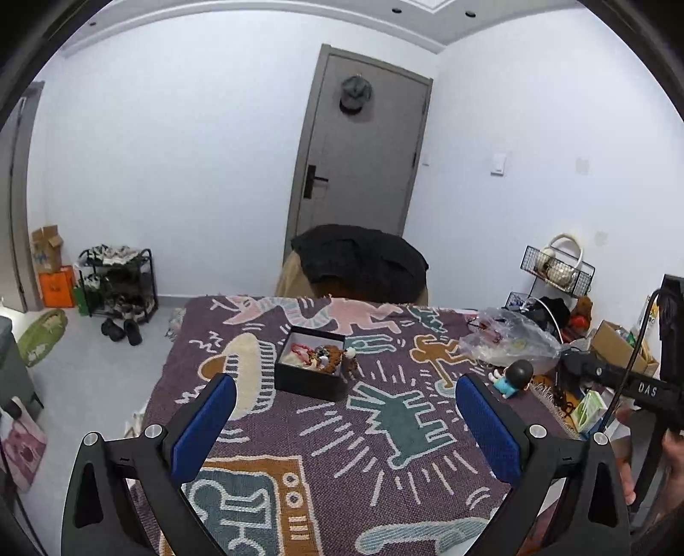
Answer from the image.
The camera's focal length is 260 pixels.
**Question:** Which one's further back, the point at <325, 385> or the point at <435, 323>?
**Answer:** the point at <435, 323>

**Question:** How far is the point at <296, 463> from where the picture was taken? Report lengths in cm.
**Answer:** 29 centimeters

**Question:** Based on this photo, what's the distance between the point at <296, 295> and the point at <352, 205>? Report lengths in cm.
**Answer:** 121 centimeters

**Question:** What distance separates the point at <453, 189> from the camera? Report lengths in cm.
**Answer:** 142 centimeters

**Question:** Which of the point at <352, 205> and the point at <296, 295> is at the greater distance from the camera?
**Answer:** the point at <352, 205>

